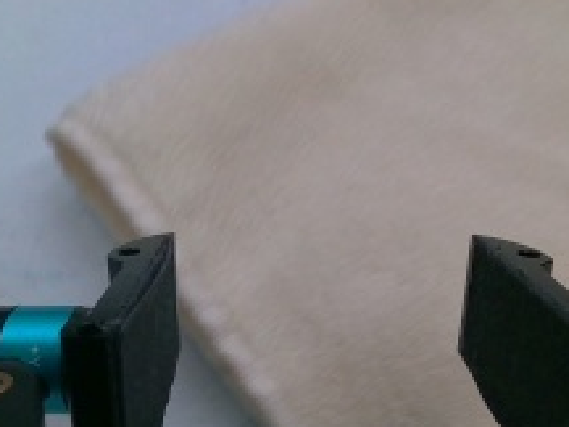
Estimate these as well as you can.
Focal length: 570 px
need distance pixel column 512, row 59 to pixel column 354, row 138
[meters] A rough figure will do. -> Approximately 0.07 m.
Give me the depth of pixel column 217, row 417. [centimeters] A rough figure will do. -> Looks like 13 cm.
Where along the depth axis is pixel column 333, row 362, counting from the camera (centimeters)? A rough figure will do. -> 14 cm.
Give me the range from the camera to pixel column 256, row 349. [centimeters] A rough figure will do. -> Pixel column 256, row 349 sits about 14 cm away.
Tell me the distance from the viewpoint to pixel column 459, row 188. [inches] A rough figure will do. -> I'd estimate 7 in.
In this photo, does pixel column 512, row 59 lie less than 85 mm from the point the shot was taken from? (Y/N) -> N
